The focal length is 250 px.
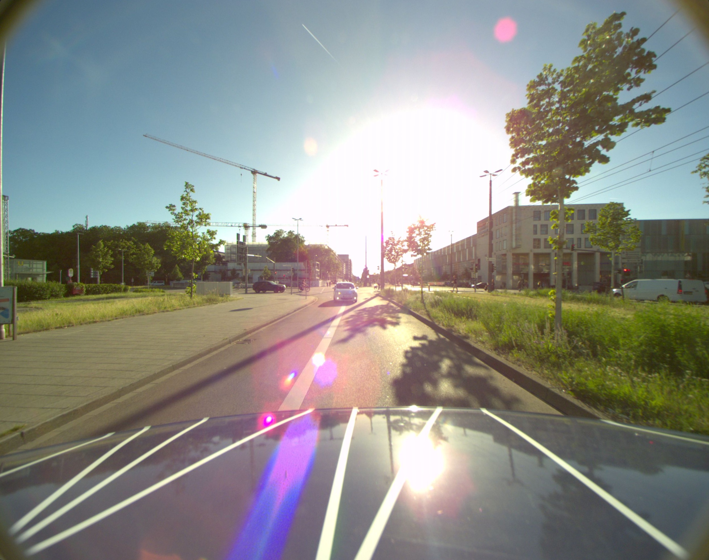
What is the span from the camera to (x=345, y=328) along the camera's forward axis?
8.79 meters

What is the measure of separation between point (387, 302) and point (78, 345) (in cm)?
1531

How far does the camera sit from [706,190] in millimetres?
21362

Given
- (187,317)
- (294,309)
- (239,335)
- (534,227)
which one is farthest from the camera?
(534,227)

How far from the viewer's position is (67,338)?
673 cm

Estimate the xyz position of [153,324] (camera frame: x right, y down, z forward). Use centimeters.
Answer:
(-719, 148, 884)

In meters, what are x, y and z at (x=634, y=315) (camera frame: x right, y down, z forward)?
(11.18, 1.32, 10.00)

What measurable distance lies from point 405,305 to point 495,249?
222 ft

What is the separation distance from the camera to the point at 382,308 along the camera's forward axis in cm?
1484

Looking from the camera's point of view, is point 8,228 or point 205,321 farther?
point 8,228

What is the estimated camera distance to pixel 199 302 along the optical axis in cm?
1456

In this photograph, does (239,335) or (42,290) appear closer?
(239,335)

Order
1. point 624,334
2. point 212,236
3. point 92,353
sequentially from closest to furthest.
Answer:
point 624,334 → point 92,353 → point 212,236

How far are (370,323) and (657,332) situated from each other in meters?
7.43

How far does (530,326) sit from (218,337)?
8.14 meters

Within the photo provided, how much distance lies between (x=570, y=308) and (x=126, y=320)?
19427 mm

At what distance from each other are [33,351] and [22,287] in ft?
73.3

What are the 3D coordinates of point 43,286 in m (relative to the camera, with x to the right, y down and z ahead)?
(-24.88, 0.31, 19.80)

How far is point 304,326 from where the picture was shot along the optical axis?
932 centimetres

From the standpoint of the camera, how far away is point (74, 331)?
24.7 ft

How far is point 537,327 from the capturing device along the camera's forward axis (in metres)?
5.44

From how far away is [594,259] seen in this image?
64387mm

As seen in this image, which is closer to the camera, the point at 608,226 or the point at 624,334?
the point at 624,334
